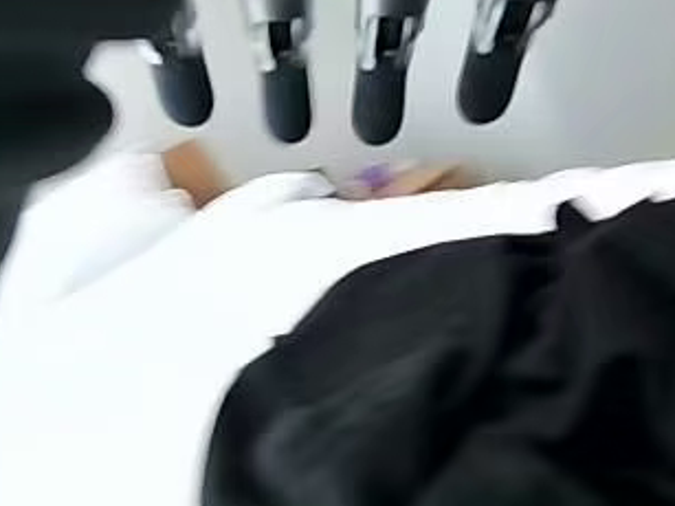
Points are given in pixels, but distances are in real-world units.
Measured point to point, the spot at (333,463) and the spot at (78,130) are 147 millimetres apart.
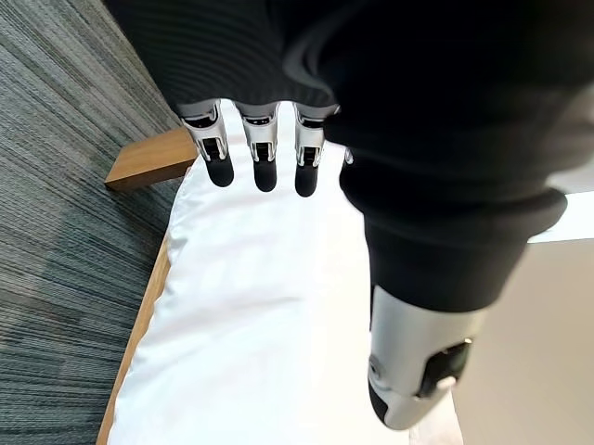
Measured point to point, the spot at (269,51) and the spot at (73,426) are 1016 millimetres apart.
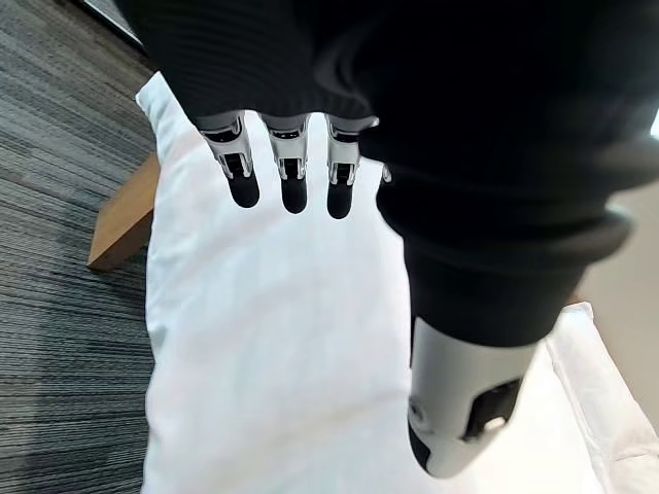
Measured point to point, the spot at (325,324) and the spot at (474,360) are 201 millimetres apart.
